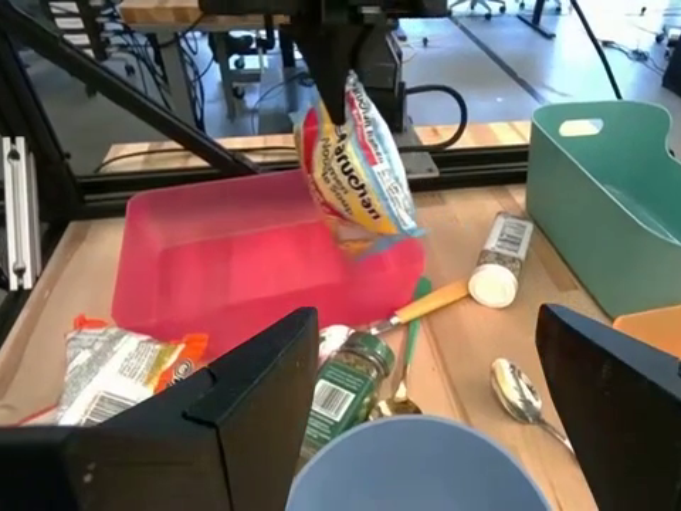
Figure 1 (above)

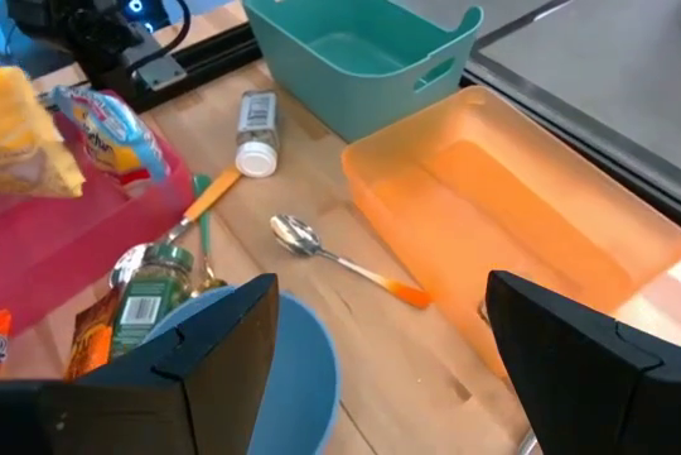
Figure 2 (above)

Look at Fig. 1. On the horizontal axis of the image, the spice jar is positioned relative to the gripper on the right.
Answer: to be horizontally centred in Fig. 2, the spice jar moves right.
